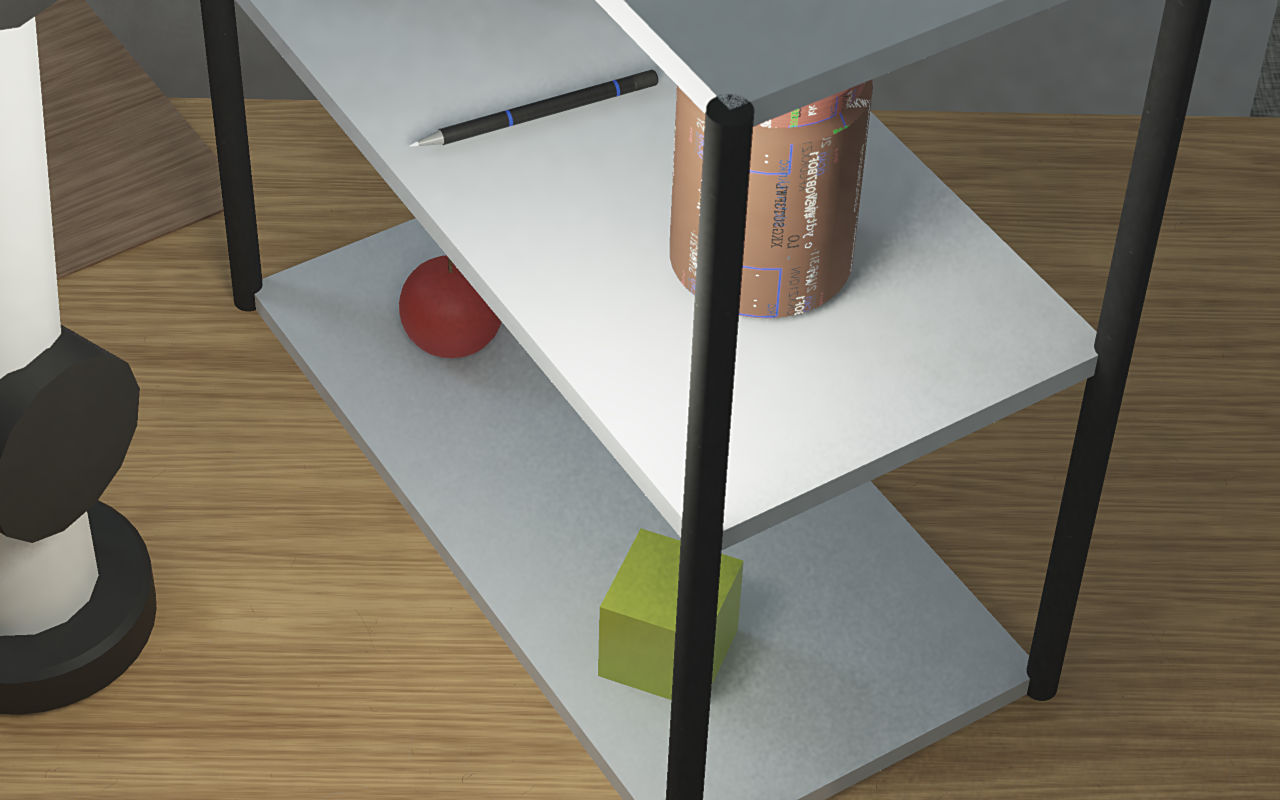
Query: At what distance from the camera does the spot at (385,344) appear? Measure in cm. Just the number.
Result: 165
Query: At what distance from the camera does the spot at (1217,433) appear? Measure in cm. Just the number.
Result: 164
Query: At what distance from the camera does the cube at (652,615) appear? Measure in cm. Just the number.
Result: 144
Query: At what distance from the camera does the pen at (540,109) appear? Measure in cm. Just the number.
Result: 141
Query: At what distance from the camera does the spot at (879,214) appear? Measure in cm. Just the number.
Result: 138
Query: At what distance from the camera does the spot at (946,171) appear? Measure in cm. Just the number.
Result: 180
